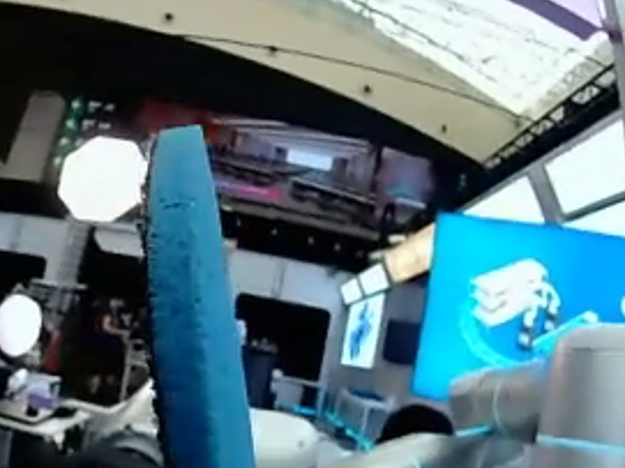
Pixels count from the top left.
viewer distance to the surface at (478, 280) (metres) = 1.59
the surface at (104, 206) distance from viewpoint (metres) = 4.90
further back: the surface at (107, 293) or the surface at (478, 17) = surface at (107, 293)
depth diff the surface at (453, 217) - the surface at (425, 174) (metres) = -5.07
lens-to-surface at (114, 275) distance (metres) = 5.98
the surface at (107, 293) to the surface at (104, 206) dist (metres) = 1.38
